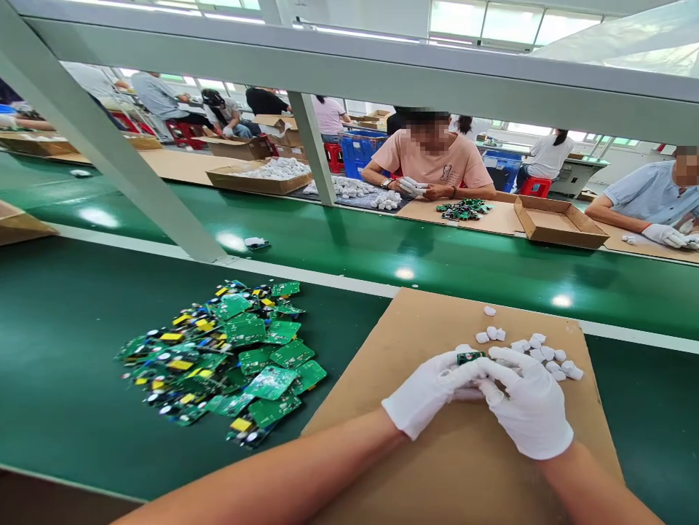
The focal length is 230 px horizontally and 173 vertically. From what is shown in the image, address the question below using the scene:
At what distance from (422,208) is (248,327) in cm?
71.1

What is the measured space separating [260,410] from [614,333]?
0.587 metres

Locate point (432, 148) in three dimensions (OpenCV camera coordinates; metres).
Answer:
(0.302, -0.597, 0.852)

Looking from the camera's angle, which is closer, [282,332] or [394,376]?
[394,376]

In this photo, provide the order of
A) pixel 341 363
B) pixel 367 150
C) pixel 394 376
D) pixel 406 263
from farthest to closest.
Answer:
pixel 367 150, pixel 406 263, pixel 341 363, pixel 394 376

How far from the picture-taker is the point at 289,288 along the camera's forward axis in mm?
537

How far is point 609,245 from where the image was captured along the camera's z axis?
1.697 feet

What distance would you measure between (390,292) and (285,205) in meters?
0.796

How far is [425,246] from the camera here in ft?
2.789

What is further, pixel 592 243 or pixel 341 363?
pixel 592 243

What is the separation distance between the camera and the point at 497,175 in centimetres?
227.6

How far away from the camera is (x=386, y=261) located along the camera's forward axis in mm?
1031

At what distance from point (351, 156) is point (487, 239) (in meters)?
3.201

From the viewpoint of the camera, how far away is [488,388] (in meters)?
0.223

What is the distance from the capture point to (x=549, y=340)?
0.981 feet

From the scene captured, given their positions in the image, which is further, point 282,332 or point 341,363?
point 282,332

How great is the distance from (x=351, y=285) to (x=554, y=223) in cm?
86.6

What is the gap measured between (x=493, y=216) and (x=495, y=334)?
2.143ft

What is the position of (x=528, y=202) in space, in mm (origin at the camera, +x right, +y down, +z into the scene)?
(748, -363, 801)

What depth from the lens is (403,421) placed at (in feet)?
0.713

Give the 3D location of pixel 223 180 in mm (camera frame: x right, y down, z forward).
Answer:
(-420, -399, 1120)

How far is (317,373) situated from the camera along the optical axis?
1.191 feet

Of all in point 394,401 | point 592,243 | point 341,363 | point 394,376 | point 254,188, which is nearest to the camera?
point 394,401
